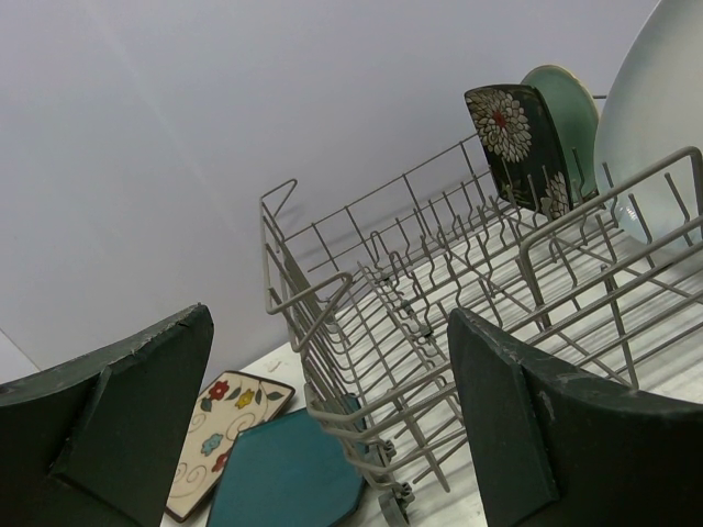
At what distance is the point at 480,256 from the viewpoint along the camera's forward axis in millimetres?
655

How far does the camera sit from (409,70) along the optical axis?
2.224 feet

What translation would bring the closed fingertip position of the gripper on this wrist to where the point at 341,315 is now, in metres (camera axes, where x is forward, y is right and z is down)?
(0.587, 0.001, 0.065)

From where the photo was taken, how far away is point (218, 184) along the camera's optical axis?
66.7cm

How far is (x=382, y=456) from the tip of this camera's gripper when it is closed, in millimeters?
318

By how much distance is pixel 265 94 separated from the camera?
64.2 centimetres

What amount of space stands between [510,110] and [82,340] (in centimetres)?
72.9

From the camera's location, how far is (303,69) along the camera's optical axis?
643 millimetres

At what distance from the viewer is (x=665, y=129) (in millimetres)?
435

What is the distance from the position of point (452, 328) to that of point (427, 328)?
41.7cm

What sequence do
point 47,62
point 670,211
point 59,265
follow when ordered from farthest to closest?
point 59,265, point 47,62, point 670,211

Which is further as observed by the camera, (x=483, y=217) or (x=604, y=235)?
(x=483, y=217)

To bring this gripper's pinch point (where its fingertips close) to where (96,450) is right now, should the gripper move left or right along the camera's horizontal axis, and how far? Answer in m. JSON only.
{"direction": "left", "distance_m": 0.042}

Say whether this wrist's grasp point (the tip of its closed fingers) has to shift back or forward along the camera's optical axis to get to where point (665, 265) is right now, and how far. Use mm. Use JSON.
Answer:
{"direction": "forward", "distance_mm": 152}

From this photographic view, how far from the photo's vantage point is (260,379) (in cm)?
68.0

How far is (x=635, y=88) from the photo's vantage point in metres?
0.451

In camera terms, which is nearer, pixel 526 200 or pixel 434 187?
pixel 526 200

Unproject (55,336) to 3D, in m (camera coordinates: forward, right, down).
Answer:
(0.678, -0.457, 0.109)

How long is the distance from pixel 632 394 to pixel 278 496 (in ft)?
1.488

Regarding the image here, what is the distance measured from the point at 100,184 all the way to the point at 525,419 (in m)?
0.689

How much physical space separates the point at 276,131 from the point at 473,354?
1.996ft

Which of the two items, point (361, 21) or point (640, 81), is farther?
point (361, 21)

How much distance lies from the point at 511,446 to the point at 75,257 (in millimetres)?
716

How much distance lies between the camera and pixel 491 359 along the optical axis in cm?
10.2

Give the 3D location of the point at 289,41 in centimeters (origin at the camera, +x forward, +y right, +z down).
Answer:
(62.7, -7.9, -33.2)

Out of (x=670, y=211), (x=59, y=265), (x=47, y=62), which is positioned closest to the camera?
(x=670, y=211)

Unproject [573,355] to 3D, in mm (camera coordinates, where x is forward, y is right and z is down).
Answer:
(429, 231, 88)
